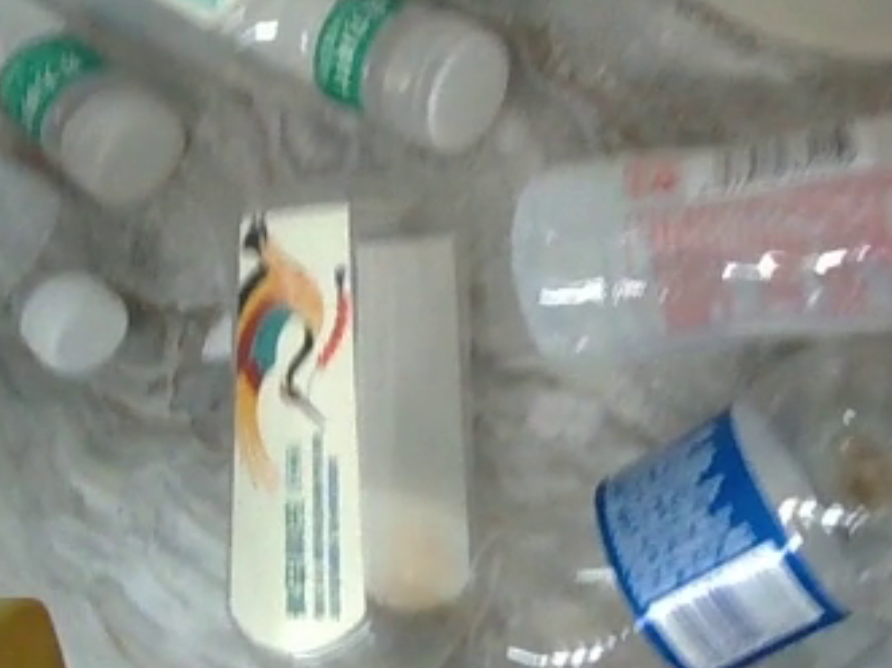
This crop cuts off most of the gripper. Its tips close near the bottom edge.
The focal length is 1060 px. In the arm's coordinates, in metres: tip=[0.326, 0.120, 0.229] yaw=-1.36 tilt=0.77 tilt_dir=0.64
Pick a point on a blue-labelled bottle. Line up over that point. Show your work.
Blue-labelled bottle: pixel (720, 542)
Where the gripper would land: (852, 556)
Error right in the picture ≈ -0.027 m
Error up in the picture ≈ 0.004 m
Picture right, in the arm's axes = (cos(yaw), sin(yaw)) = (cos(-1.36), sin(-1.36)) = (0.209, -0.978)
Picture up, in the arm's axes = (-sin(yaw), cos(yaw)) = (0.978, 0.209)
Move = error right × picture right + error up × picture up = -0.027 × (0.209, -0.978) + 0.004 × (0.978, 0.209) = (-0.002, 0.027) m
Target = tip + move = (0.326, 0.120) + (-0.002, 0.027) = (0.324, 0.147) m
Distance to move = √((-0.002)² + 0.027²) = 0.027 m
Lined up already (within 0.02 m)? 0.027 ≥ 0.02, so no
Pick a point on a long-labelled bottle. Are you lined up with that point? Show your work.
Long-labelled bottle: pixel (340, 461)
Where the gripper would land: (852, 556)
Error right in the picture ≈ -0.126 m
Error up in the picture ≈ 0.026 m
Picture right, in the arm's axes = (cos(yaw), sin(yaw)) = (cos(-1.36), sin(-1.36)) = (0.209, -0.978)
Picture up, in the arm's axes = (-sin(yaw), cos(yaw)) = (0.978, 0.209)
Move = error right × picture right + error up × picture up = -0.126 × (0.209, -0.978) + 0.026 × (0.978, 0.209) = (-0.001, 0.129) m
Target = tip + move = (0.326, 0.120) + (-0.001, 0.129) = (0.325, 0.249) m
Distance to move = √((-0.001)² + 0.129²) = 0.129 m
Lined up (within 0.02 m)? 0.129 ≥ 0.02, so no
